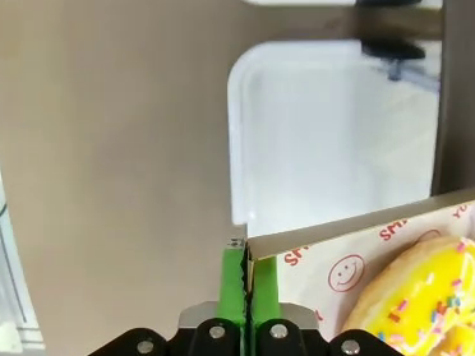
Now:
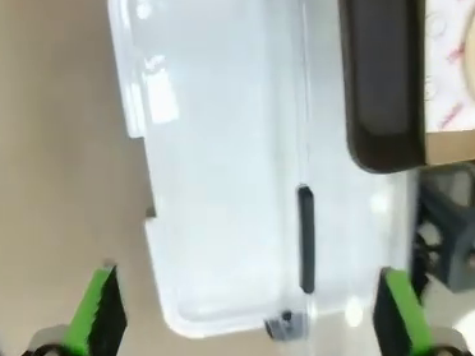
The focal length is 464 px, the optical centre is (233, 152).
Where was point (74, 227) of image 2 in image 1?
[161, 301]
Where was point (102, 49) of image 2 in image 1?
[214, 132]
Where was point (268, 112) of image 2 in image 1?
[372, 206]
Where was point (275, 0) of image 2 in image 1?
[393, 97]
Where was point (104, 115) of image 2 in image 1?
[208, 198]
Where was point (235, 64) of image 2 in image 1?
[348, 158]
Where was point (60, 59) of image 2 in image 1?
[168, 137]
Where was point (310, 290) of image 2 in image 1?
out of view
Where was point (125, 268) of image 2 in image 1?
hidden
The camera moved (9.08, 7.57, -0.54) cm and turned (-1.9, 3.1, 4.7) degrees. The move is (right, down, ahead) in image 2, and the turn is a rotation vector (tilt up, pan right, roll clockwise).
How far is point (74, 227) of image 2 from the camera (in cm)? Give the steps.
In image 1: (161, 301)
Lens distortion: too large to triangulate
Estimated depth ≈ 52.8 cm
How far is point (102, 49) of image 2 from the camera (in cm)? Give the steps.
In image 1: (214, 132)
Lens distortion: too large to triangulate
Estimated depth ≈ 46.4 cm
